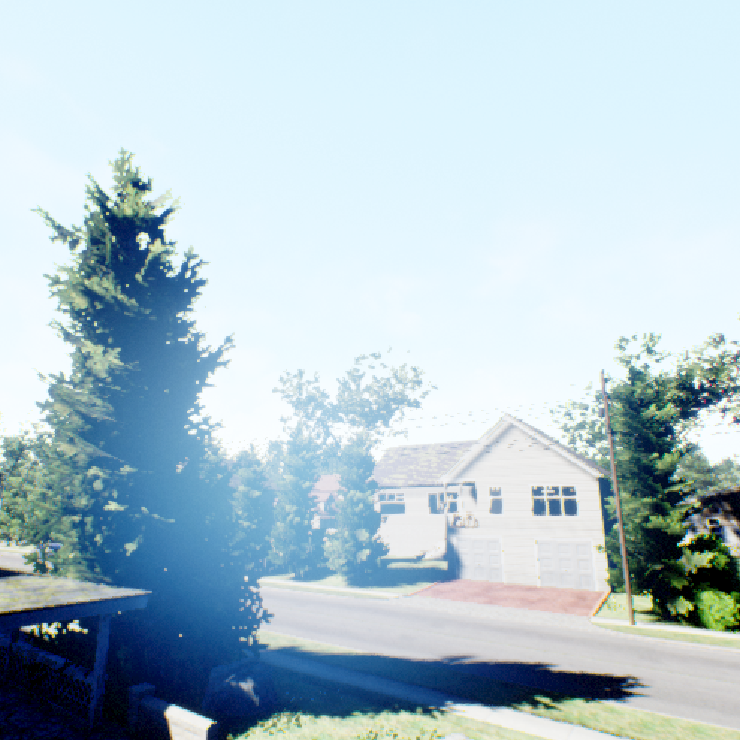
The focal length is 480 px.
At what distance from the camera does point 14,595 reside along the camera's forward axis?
9.07m

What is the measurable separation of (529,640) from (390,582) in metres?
14.7

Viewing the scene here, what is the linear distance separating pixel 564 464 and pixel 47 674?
29.4m

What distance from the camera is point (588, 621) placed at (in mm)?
22326

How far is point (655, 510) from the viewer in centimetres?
2456

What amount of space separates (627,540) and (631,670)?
376 inches

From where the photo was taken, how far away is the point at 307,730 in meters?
10.3

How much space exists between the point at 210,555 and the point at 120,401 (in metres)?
5.58

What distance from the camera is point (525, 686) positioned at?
13348 millimetres

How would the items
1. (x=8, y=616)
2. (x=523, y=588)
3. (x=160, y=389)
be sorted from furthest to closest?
(x=523, y=588) > (x=160, y=389) > (x=8, y=616)

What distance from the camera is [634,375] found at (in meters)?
26.6

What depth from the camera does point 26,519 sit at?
61258 millimetres

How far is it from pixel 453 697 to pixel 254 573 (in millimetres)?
27621

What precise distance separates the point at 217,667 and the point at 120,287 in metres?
10.2

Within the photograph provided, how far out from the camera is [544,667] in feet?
50.9

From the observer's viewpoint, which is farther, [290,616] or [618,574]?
[618,574]

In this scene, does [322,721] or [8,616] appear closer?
[8,616]

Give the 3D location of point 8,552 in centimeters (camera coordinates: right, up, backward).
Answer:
(-4399, -2225, -5283)

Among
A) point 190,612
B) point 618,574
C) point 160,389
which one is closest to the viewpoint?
point 190,612

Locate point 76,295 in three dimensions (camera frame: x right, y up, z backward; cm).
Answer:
(-771, 192, -1209)

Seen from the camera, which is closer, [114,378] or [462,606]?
[114,378]

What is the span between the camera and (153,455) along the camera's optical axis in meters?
12.6

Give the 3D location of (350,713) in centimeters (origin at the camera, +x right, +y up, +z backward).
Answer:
(-50, -861, -1127)
